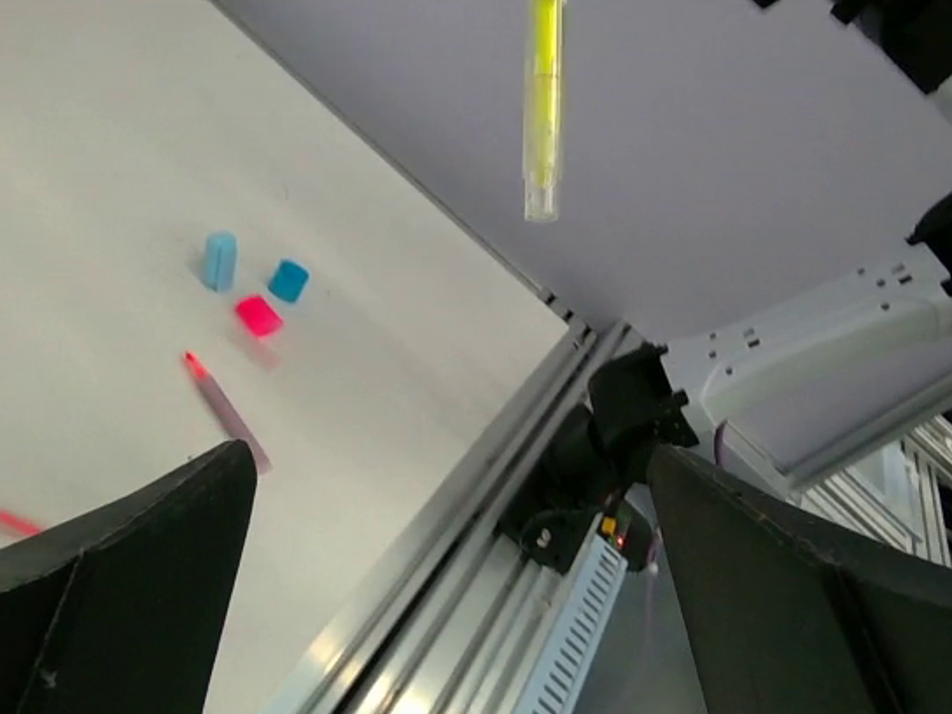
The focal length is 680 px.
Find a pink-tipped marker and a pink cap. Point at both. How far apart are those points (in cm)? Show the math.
Pink-tipped marker: pixel (14, 524), depth: about 36.5 cm
Pink cap: pixel (263, 322), depth: about 53.4 cm
Offset across the image: about 14.8 cm
Depth offset = 53.4 - 36.5 = 16.9 cm
Distance = sqrt(offset across the image^2 + depth offset^2) = sqrt(14.8^2 + 16.9^2) = 22.5 cm
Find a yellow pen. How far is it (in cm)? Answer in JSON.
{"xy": [546, 91], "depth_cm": 15.8}
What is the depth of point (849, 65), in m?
0.646
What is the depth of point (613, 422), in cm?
52.1
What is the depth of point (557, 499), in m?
0.584
